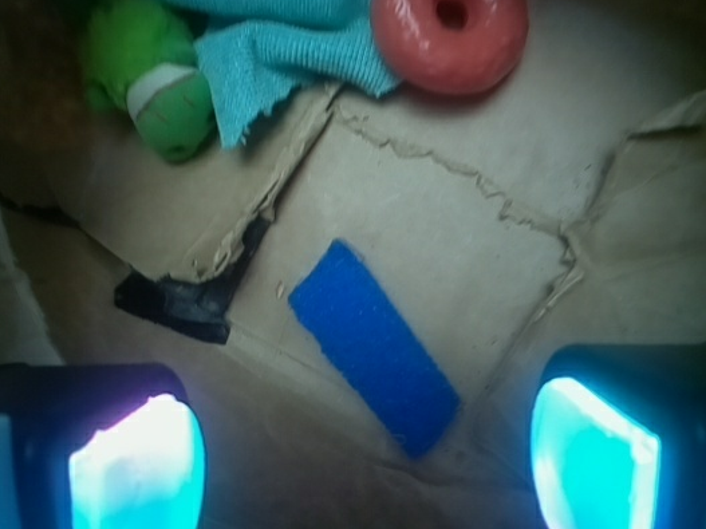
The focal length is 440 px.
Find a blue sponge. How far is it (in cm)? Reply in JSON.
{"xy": [342, 306], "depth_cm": 15.6}
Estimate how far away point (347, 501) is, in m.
0.153
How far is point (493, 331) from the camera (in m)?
0.162
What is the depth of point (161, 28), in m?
0.167
